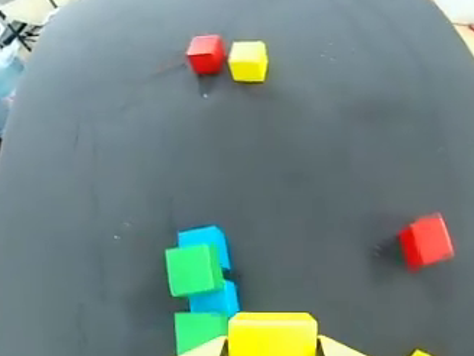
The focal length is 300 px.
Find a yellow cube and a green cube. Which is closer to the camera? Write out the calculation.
Yellow cube: pixel (249, 60), depth ~ 26.3 cm
Green cube: pixel (194, 268), depth ~ 18.8 cm
Comparison: 18.8 < 26.3
Answer: green cube
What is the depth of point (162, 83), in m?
0.305
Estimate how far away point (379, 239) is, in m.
0.240
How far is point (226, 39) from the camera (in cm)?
31.3
